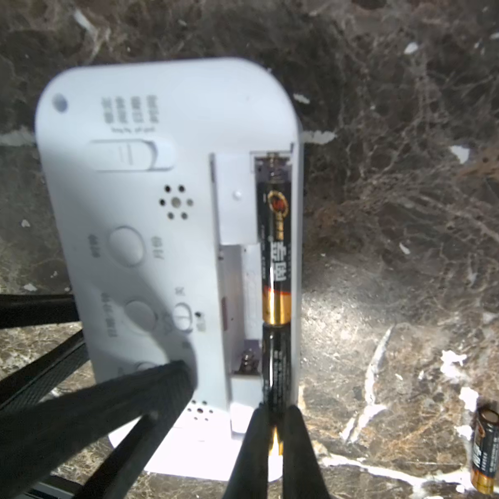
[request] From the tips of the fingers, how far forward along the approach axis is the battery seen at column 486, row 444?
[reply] ~2.2 centimeters
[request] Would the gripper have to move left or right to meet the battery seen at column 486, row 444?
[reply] right
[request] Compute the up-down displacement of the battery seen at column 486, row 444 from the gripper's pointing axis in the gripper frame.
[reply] 5.0 centimeters down
